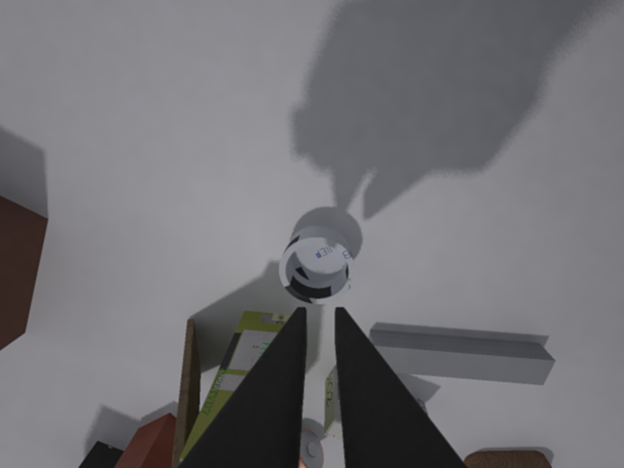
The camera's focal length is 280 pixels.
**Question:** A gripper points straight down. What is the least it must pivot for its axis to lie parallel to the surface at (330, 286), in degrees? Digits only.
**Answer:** 4

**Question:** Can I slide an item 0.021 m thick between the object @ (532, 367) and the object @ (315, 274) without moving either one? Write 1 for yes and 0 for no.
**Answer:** 1

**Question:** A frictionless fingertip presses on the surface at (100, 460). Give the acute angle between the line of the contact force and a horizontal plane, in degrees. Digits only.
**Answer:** 0

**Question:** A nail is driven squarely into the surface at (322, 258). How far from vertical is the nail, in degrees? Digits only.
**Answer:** 0

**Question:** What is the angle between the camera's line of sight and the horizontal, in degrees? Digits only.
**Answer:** 67

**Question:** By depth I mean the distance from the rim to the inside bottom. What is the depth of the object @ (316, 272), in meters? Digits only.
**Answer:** 0.015

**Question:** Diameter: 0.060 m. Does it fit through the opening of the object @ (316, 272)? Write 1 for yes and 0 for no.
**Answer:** 0

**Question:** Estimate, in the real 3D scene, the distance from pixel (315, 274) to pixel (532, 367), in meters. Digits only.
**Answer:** 0.133

